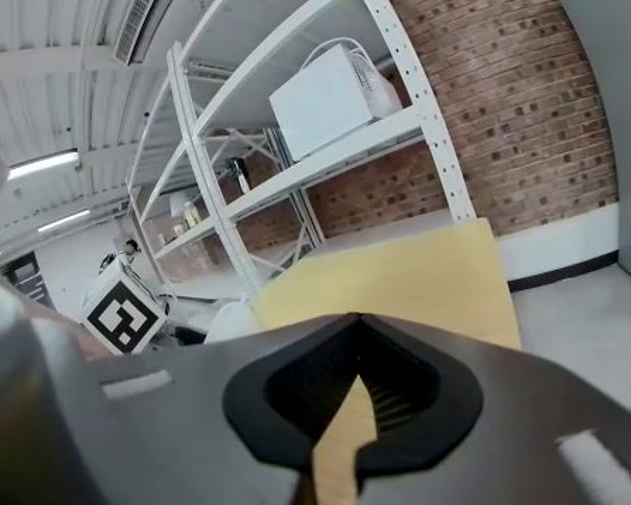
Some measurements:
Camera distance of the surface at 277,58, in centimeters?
54.4
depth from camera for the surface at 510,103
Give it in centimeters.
54.2
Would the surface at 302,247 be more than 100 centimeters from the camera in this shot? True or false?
True.
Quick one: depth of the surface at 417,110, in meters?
0.347
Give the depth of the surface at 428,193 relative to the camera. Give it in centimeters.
97.2
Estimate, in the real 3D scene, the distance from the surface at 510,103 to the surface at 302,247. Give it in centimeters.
143.8
